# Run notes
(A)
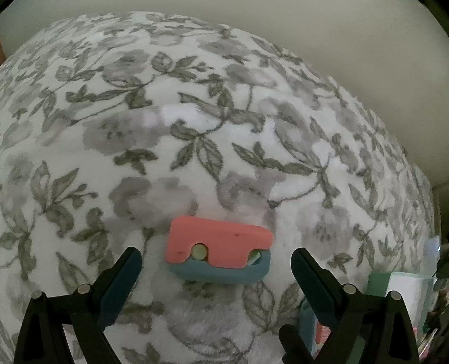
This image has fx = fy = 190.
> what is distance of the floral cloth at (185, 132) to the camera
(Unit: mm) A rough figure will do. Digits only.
155
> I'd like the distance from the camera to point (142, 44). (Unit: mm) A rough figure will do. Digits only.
194
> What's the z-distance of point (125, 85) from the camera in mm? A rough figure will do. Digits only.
162
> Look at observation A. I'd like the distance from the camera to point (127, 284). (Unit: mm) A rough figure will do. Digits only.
79
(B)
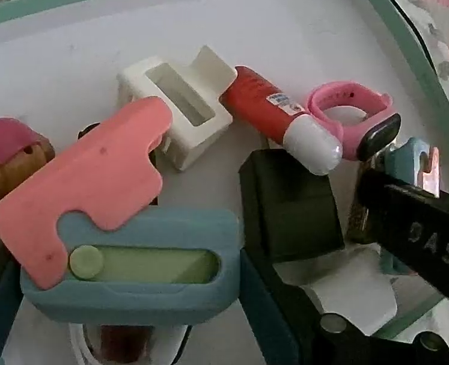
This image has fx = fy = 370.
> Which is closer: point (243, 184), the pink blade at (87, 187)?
pink blade at (87, 187)
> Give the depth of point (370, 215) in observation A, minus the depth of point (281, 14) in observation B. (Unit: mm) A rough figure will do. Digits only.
-53
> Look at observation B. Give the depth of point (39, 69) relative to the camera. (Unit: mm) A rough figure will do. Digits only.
178
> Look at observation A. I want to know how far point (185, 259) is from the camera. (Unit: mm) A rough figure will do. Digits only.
105
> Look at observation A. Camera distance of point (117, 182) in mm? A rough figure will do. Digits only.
128
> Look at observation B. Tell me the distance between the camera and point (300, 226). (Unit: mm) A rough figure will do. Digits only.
158
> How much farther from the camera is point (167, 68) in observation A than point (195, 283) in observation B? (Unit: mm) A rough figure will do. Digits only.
73
